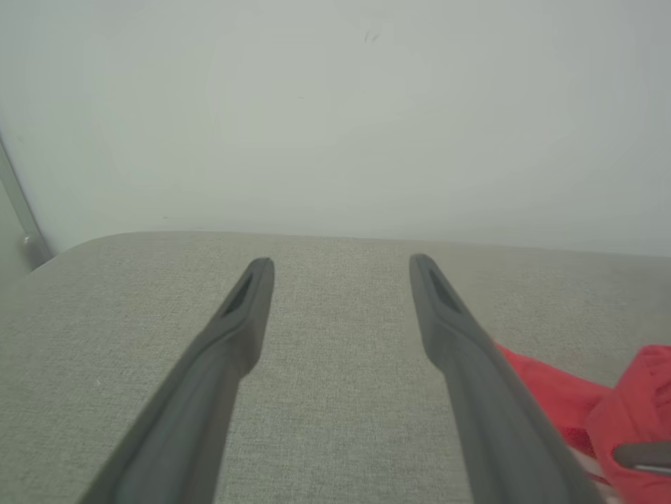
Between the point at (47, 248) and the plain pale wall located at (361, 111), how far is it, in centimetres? Around 72.5 centimetres, point to point.
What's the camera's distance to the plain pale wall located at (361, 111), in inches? Maybe 21.7 inches.
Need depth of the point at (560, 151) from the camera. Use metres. I'd estimate 0.554 metres.
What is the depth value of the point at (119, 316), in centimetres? That's 33.0 centimetres.
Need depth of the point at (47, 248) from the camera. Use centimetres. About 75.8 centimetres.
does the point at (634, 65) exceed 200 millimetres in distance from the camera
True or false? true
